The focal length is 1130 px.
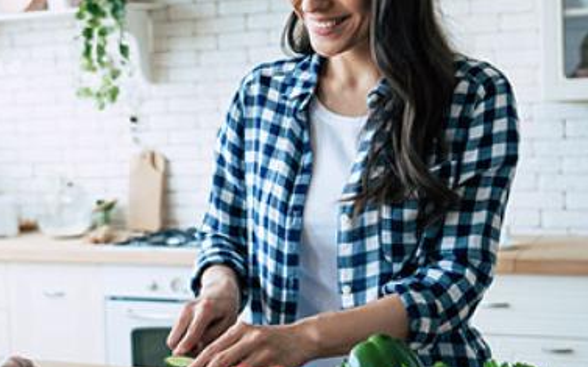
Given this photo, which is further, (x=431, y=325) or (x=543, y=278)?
(x=543, y=278)

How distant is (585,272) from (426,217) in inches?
67.1

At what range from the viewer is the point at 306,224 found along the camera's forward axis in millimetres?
2254

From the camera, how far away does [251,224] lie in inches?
92.4

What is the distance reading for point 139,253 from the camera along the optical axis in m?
4.24

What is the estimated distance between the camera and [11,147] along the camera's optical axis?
5281 millimetres

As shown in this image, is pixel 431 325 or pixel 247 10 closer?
pixel 431 325

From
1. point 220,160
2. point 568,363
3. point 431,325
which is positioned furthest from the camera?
point 568,363

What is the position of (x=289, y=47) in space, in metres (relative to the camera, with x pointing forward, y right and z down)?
(2.46, -0.01, -0.30)

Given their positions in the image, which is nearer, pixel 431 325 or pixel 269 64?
pixel 431 325

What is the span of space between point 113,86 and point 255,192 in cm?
260

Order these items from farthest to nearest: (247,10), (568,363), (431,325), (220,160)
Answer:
(247,10) → (568,363) → (220,160) → (431,325)

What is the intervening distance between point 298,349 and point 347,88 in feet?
2.17

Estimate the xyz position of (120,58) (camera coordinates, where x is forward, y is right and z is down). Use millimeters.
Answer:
(4983, -770, -556)

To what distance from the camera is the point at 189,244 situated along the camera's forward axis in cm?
433

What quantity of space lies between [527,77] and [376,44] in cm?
237

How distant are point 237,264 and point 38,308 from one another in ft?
7.83

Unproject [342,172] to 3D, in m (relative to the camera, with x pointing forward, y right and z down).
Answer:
(2.25, 0.10, -0.02)

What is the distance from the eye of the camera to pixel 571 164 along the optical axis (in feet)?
14.3

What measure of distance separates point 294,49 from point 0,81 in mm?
3207

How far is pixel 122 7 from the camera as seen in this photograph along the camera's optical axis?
465cm

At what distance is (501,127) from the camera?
213cm

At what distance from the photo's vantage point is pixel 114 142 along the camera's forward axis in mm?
5054
